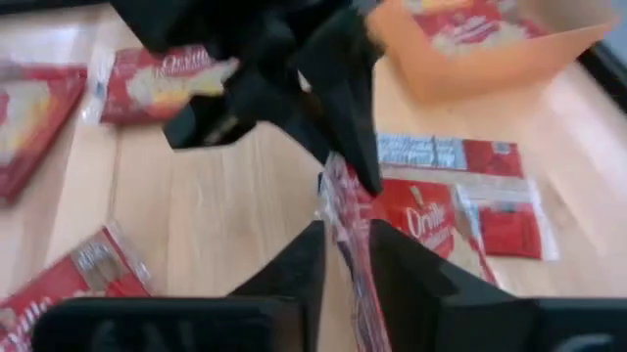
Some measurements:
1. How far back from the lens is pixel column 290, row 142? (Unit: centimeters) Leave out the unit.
29.5
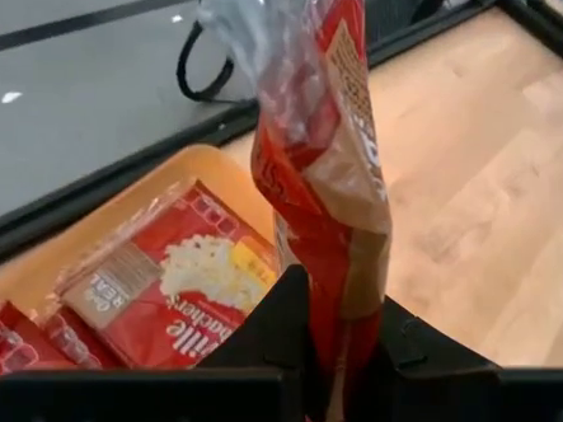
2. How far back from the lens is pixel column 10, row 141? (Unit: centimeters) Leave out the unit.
119.8
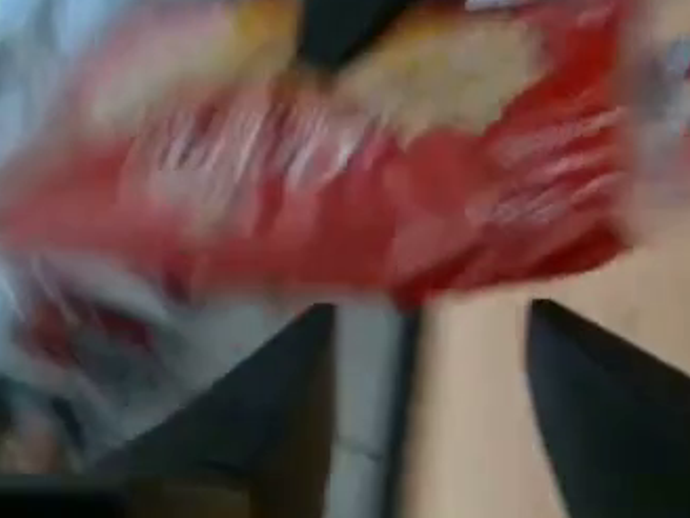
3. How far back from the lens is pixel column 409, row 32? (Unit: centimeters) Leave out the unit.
16.3
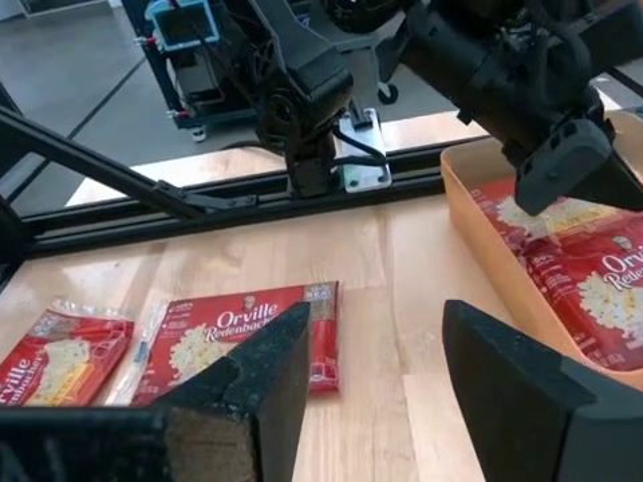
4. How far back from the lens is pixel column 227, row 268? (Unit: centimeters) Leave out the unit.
43.4
